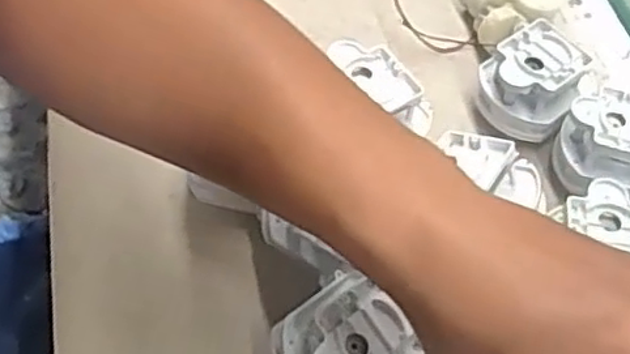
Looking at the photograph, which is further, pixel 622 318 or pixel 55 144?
pixel 55 144

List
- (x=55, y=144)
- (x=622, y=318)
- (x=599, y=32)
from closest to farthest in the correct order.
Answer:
1. (x=622, y=318)
2. (x=55, y=144)
3. (x=599, y=32)

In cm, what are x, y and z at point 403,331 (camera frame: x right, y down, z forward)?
(4.0, 7.0, 36.2)

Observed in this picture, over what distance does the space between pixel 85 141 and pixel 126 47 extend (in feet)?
0.560

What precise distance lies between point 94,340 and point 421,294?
0.204m

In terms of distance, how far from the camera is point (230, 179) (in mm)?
297

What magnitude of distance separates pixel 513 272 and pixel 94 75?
167 mm

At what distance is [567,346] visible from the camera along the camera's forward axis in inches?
9.76

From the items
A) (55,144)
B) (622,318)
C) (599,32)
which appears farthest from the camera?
(599,32)

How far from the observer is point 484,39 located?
509 mm

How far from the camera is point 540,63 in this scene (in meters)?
0.453

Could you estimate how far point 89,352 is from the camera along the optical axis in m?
0.399

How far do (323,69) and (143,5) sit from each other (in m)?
0.071

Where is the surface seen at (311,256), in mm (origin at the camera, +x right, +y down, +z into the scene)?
(-1, 39, 398)

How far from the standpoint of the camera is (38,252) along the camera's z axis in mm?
613

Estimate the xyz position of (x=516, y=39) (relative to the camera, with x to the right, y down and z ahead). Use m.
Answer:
(0.120, -0.082, 0.461)

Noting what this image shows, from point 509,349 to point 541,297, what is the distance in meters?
0.020

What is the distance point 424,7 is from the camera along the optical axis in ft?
1.838

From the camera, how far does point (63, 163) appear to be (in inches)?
17.54

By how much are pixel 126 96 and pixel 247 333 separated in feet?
0.517

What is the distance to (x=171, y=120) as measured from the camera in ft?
0.971

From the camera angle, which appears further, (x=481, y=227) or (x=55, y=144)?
(x=55, y=144)

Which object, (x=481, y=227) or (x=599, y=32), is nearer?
(x=481, y=227)
